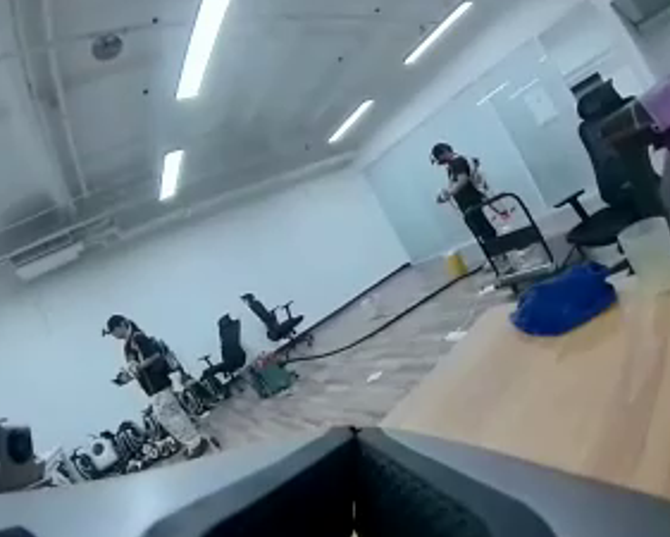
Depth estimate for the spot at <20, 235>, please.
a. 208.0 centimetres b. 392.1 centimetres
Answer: b
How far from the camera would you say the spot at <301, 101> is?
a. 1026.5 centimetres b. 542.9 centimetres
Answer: b
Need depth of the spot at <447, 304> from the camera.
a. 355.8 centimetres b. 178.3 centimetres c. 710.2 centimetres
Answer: a
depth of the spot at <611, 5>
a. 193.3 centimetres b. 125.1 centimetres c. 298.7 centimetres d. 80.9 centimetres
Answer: c
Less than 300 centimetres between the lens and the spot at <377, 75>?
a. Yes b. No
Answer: b
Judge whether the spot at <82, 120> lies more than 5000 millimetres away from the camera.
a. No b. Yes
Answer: a
